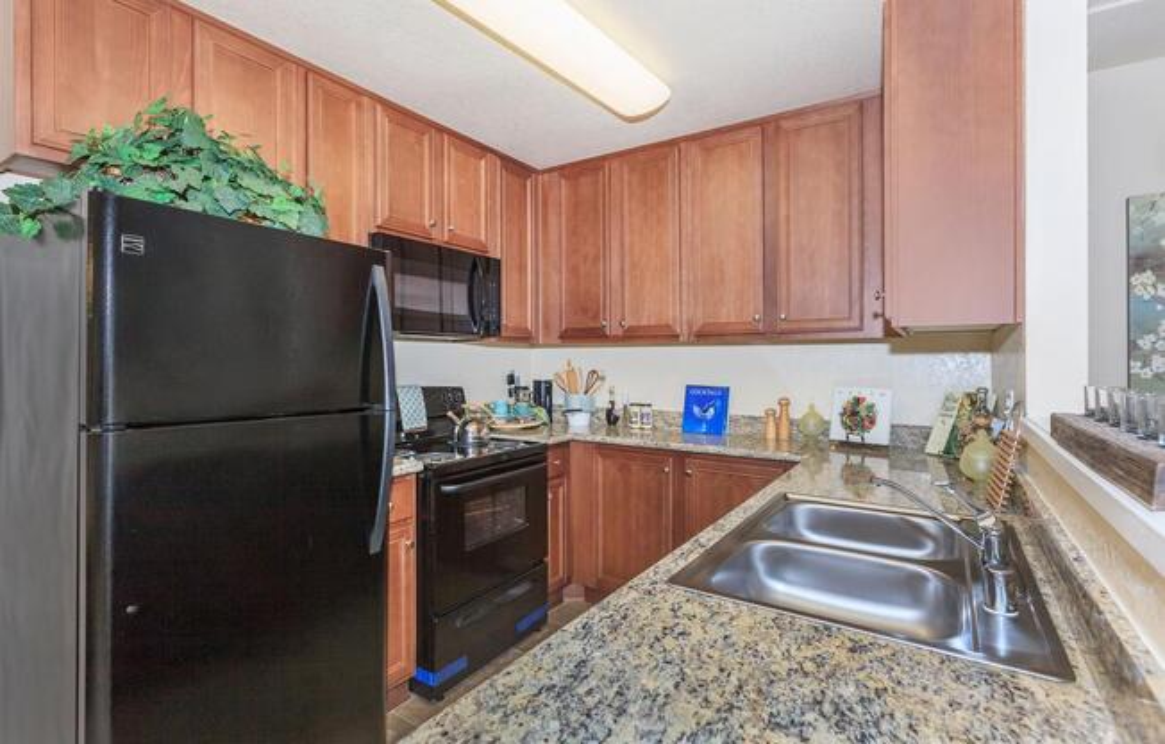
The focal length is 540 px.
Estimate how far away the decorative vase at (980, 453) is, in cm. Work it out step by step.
Edge pixels: (986, 432), (966, 478)
Actual span ≈ 16.1 cm
Apparent span = √((986 − 966)² + (478 − 432)²) = 50 px
Distance = focal length × actual span ÷ apparent span = 540 × 16.1 ÷ 50 = 173.9 cm
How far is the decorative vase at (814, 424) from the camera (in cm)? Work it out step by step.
Edge pixels: (812, 403), (812, 439)
Actual span ≈ 17.5 cm
Apparent span = 439 − 403 = 36 px
Distance = focal length × actual span ÷ apparent span = 540 × 17.5 ÷ 36 = 262.5 cm
